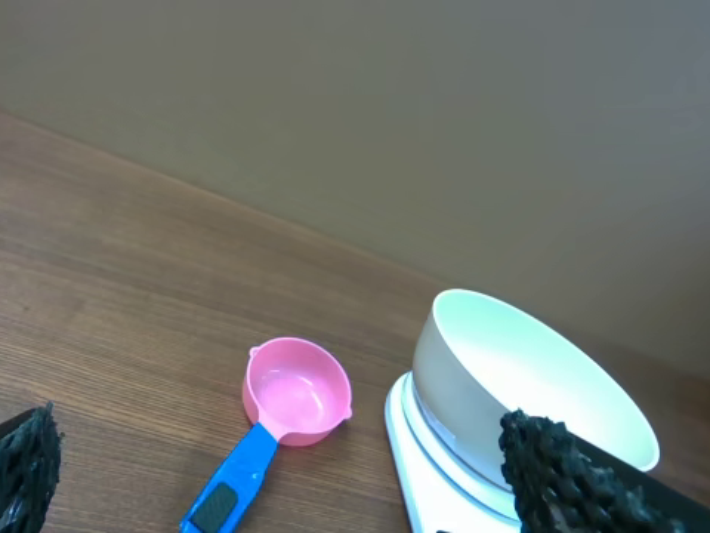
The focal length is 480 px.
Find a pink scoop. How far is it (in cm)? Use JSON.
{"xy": [296, 391], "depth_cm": 34.9}
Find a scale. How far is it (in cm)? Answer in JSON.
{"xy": [457, 504], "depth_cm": 30.2}
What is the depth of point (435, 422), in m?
0.316
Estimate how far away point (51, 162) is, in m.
0.485
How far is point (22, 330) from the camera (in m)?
0.302
